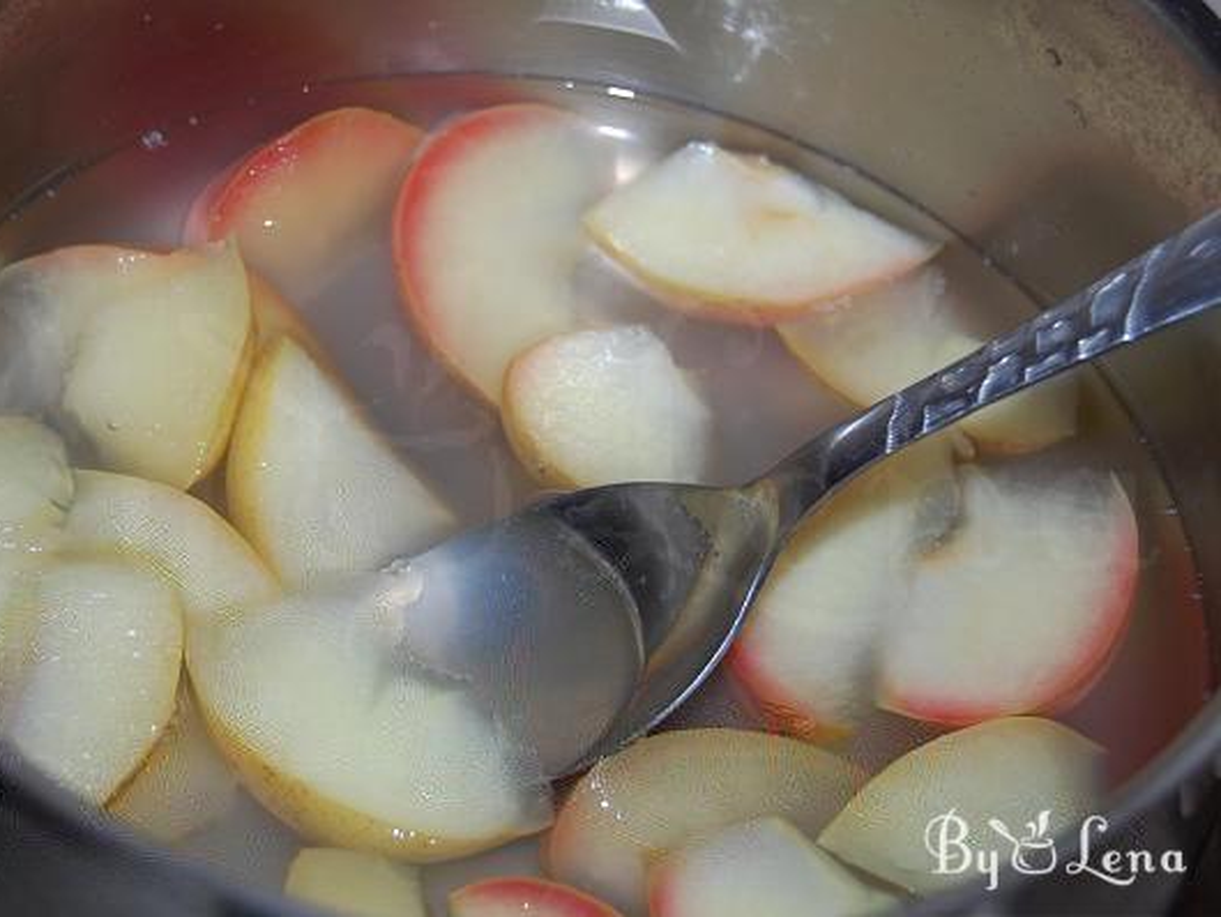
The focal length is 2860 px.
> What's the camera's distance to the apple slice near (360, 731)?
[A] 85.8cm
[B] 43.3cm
[B]
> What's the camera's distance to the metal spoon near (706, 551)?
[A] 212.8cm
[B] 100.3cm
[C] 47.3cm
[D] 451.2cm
[C]
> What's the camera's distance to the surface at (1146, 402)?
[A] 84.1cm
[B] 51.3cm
[B]
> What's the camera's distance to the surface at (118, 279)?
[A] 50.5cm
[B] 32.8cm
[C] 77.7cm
[A]
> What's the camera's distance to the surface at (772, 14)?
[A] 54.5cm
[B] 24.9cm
[A]
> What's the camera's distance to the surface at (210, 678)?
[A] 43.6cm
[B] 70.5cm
[A]
